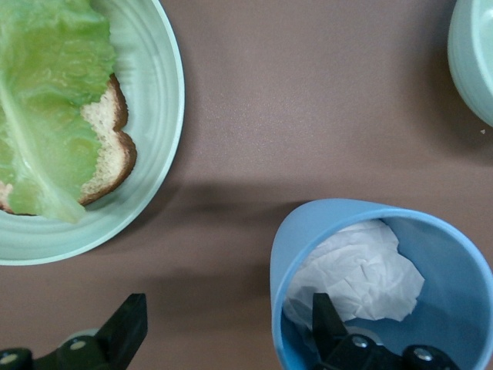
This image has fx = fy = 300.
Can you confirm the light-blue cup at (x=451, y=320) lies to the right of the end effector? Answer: Yes.
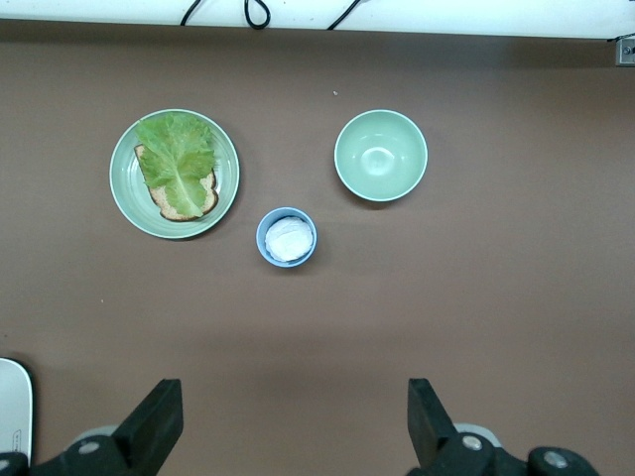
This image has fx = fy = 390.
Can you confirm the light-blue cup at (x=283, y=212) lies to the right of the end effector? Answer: No.
